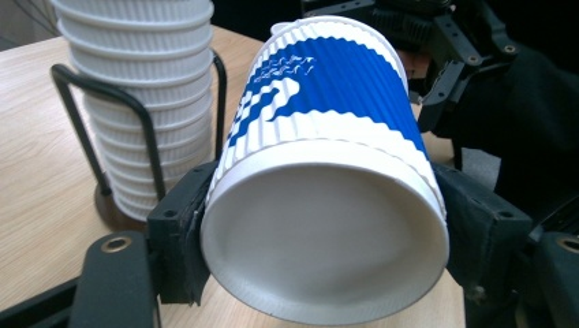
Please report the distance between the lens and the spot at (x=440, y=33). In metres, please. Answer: 0.176
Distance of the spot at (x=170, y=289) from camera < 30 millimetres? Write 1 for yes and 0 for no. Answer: 0
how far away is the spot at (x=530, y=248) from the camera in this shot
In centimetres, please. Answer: 6.0
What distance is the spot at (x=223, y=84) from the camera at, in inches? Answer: 8.3
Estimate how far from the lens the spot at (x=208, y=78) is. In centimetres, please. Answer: 18.9
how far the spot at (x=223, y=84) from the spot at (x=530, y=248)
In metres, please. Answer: 0.195
